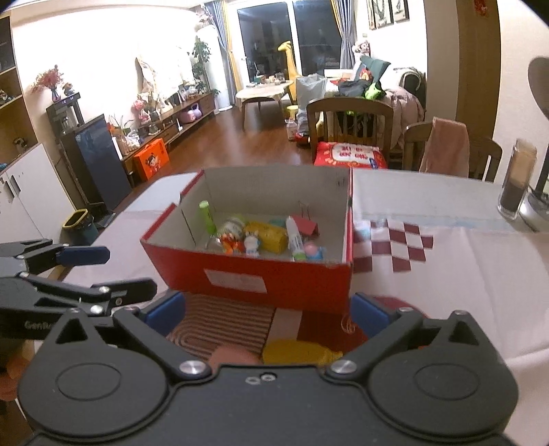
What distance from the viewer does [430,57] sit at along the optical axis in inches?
50.25

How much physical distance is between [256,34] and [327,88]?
2.769m

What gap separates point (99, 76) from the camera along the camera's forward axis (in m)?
1.972

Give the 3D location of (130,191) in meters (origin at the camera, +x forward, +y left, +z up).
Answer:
(2.372, 1.451, 0.453)

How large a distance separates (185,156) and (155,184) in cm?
241.5

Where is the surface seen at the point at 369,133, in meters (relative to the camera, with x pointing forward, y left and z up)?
(1.653, -0.725, 0.732)

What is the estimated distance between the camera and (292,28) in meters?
3.461

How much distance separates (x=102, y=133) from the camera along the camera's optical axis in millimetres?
1912

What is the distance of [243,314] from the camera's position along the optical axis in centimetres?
34.2

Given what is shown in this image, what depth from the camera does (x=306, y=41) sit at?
3.583 metres

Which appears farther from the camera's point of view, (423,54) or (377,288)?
(423,54)

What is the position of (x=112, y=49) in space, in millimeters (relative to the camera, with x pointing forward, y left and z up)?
(2014, 1870, 2211)

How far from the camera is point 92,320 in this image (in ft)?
0.235

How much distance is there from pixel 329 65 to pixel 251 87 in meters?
1.603

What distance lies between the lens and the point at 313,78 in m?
2.168

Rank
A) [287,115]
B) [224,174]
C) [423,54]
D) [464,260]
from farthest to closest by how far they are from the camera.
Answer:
1. [287,115]
2. [423,54]
3. [224,174]
4. [464,260]

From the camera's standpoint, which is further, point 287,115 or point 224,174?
point 287,115

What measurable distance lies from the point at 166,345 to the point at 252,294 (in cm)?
27.3

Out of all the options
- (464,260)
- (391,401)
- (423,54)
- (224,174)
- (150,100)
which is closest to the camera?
(391,401)

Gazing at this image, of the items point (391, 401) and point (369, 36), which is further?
point (369, 36)

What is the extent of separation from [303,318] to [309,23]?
4936 millimetres

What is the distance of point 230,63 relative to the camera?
12.951 feet

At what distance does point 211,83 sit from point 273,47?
1.347 metres
